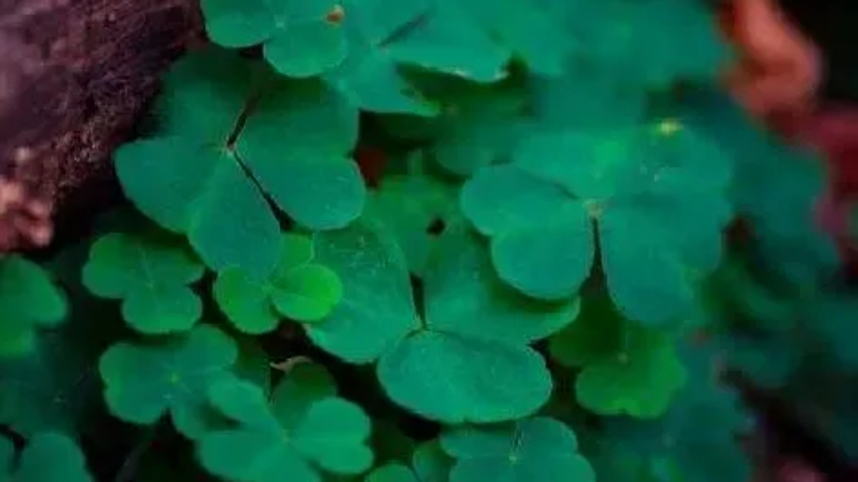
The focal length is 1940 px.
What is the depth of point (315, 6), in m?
0.302
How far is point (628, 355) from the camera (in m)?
0.309
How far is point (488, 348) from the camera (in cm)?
29.0
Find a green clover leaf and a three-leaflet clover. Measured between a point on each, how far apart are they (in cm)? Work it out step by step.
Green clover leaf: pixel (606, 211), depth ≈ 30.6 cm
Three-leaflet clover: pixel (448, 333), depth ≈ 29.2 cm
Difference in the image plane ≈ 3.2 cm
Depth difference = 30.6 − 29.2 = 1.4 cm
Straight-line distance = √(difference in the image plane² + depth difference²) = √(3.2² + 1.4²) = 3.5 cm
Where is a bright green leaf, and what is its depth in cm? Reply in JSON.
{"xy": [15, 481], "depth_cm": 26.6}
